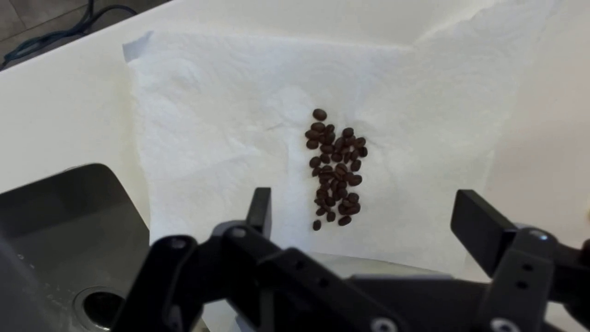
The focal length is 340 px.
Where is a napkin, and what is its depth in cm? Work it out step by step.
Pixel: (228, 90)
Endpoints: (141, 166), (500, 135)
Size in the image = √((500 - 141)² + (166 - 135)²) = 360 px
Physical size ≈ 28.5 cm
Distance from the camera = focal length × physical size / size in the image = 340 × 28.5 / 360 = 26.9 cm
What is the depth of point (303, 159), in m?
0.27
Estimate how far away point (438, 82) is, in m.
0.24
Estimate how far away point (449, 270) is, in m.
0.31
